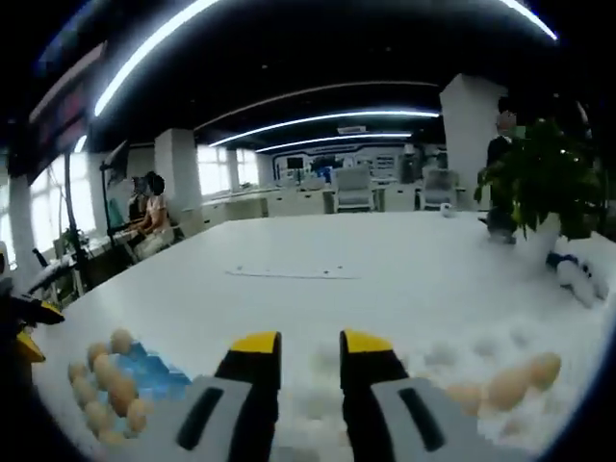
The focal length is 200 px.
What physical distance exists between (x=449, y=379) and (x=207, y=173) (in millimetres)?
5869

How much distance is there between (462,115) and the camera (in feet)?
6.43

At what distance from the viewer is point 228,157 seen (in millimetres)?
5562

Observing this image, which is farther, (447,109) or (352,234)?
(447,109)

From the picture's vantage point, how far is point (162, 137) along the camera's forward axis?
3.04m

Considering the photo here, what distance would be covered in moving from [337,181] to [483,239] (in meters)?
2.06

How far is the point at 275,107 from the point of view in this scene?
12.024ft

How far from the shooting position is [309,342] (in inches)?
8.55

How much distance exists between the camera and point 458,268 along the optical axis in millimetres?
322

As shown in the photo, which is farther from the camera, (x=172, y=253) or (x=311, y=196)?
(x=311, y=196)

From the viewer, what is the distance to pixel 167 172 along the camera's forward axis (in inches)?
126.31

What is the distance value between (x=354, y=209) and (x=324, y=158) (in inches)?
127.28

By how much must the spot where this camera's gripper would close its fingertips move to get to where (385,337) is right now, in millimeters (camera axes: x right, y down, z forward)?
(77, 62, 79)

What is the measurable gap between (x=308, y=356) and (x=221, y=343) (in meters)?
0.12

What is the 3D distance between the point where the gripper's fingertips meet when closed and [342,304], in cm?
16.7

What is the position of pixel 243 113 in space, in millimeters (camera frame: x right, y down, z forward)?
(-1496, -2752, 3655)

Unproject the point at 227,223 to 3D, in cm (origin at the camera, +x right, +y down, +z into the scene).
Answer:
(-45.9, -7.7, 104.6)

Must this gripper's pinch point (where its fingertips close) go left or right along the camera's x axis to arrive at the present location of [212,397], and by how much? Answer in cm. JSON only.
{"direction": "left", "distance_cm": 4.6}

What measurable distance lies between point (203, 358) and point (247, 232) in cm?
63.6

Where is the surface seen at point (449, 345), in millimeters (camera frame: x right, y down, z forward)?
(157, 122, 165)

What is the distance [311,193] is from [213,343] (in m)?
2.42

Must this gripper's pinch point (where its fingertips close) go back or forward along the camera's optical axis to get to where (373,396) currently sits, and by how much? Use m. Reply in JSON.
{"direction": "back", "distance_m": 0.082}

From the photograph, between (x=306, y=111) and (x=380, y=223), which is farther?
(x=306, y=111)

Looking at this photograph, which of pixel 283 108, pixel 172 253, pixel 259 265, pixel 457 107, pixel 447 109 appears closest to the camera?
pixel 259 265

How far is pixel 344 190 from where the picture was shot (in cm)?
238.5

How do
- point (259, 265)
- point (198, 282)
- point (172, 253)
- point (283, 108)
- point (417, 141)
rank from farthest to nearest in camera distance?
point (417, 141) → point (283, 108) → point (172, 253) → point (259, 265) → point (198, 282)

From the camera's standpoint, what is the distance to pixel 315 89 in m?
2.92
